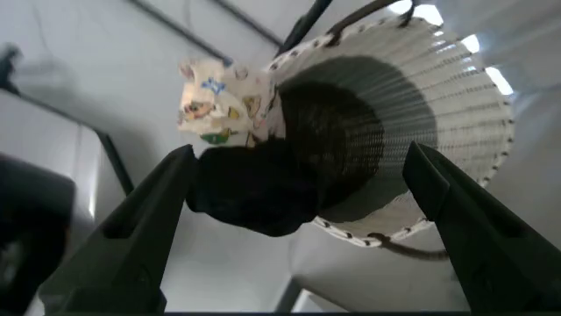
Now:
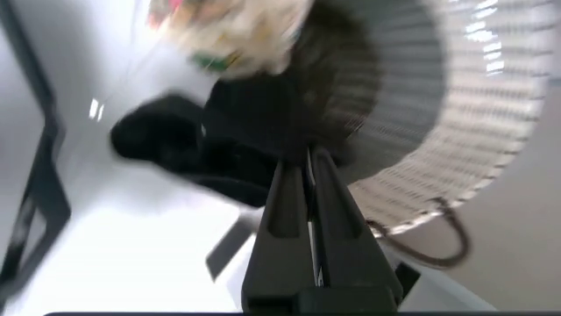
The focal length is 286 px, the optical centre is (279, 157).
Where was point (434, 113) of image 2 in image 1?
[434, 139]
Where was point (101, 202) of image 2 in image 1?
[171, 277]
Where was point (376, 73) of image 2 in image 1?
[375, 121]
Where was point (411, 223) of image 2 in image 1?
[410, 229]
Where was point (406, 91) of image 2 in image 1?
[405, 129]
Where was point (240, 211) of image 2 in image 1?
[291, 273]
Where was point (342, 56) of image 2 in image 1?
[345, 116]
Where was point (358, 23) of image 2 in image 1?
[345, 88]
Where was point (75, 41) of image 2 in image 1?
[145, 156]
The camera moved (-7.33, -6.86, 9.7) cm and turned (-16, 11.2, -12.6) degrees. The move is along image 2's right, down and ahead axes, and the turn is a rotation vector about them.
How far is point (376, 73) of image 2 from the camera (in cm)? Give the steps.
Same point in image 1: (375, 121)
Lens distortion: small
Corrected for the turn = (375, 121) rotated by (16, -11.2, 12.6) degrees = (335, 56)
Shift in x = 335 - 376 = -41 px
Pixels from centre = 335 - 279 = 56 px
Depth = (focal length * move right - pixels from centre * move ahead) / shift = (286 * (-7.33) - 56 * 9.7) / (-41) = (-2096.38 - 543.2) / (-41) = -2639.58 / (-41) = 64.4 cm
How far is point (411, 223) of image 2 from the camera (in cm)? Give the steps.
Same point in image 1: (410, 229)
Lens distortion: small
Corrected for the turn = (410, 229) rotated by (16, -11.2, 12.6) degrees = (335, 164)
Shift in x = 335 - 411 = -76 px
Pixels from centre = 335 - 279 = 56 px
Depth = (focal length * move right - pixels from centre * move ahead) / shift = (286 * (-7.33) - 56 * 9.7) / (-76) = (-2096.38 - 543.2) / (-76) = -2639.58 / (-76) = 34.7 cm
